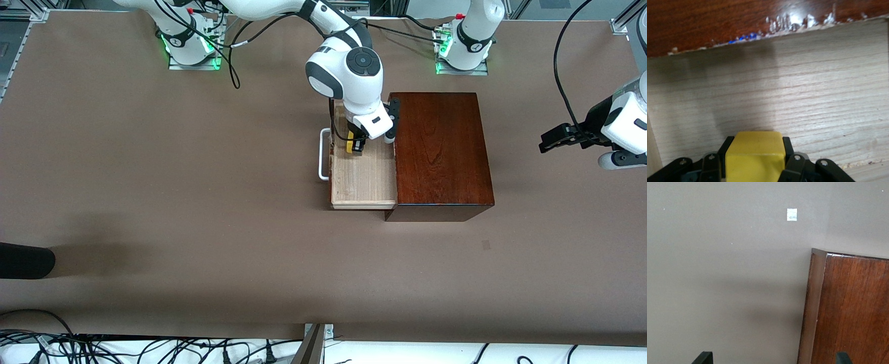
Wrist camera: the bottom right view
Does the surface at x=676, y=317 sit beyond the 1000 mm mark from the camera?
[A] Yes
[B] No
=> [B] No
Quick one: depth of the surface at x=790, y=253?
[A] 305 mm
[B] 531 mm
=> [B] 531 mm
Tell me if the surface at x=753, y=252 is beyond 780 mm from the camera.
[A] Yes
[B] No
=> [B] No
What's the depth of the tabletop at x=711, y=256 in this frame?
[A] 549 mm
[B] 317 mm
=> [A] 549 mm
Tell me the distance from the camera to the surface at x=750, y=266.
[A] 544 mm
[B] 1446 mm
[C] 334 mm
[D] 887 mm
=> [A] 544 mm
